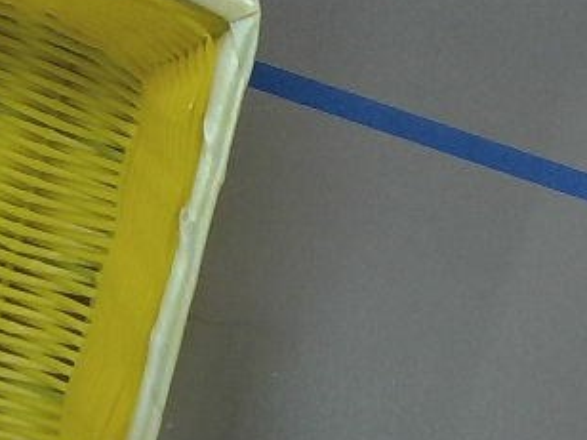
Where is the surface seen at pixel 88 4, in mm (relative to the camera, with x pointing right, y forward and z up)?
(-64, 278, 68)

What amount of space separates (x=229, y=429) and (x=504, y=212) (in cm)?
13.2

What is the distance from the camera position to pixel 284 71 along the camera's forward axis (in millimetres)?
326

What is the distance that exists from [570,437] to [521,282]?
6.4 centimetres

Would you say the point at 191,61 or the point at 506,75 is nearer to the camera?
the point at 191,61

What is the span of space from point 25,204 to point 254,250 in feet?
0.27

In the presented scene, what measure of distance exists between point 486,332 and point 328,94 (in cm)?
10.9

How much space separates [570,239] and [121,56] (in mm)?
179

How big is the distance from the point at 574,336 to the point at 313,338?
10.1cm

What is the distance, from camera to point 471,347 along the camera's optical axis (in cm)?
33.6

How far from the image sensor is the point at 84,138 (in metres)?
0.32

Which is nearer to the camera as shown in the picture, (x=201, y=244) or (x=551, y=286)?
(x=201, y=244)

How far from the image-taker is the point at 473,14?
1.060 feet

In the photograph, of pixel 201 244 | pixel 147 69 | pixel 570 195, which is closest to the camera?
pixel 201 244

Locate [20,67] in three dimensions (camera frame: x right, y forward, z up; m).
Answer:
(-0.097, 0.321, 0.055)

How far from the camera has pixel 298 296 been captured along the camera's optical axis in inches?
13.16

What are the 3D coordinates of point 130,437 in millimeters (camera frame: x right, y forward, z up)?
(-47, 267, -63)

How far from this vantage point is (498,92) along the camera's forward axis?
32.6 centimetres

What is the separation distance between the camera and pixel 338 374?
33.7 cm

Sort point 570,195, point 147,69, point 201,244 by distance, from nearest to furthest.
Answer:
point 201,244
point 147,69
point 570,195

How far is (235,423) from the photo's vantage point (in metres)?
0.34

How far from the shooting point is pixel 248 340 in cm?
33.6
